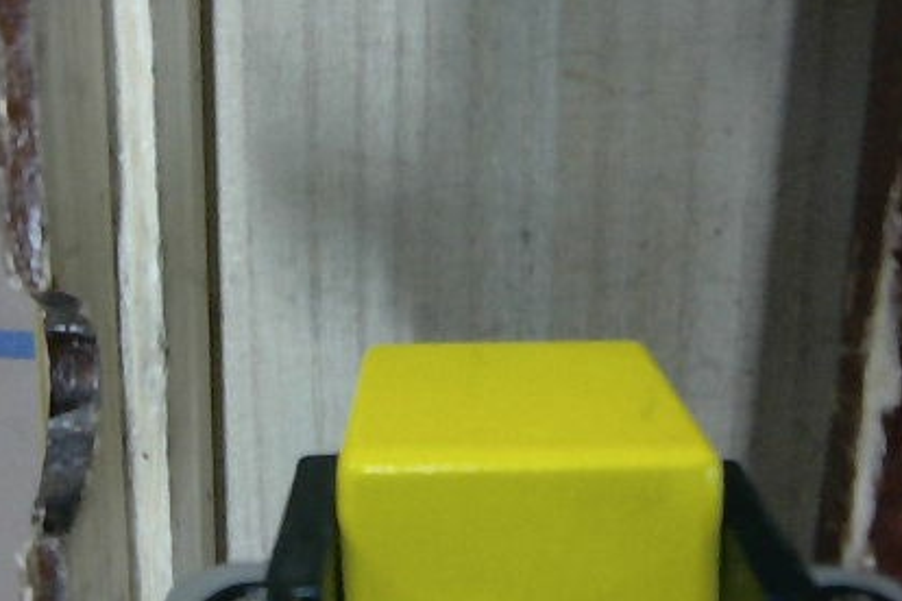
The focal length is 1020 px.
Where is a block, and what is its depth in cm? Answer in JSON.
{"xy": [532, 486], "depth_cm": 13.4}
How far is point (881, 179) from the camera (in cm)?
14.3
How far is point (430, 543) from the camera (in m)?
0.14
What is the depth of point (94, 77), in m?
0.17
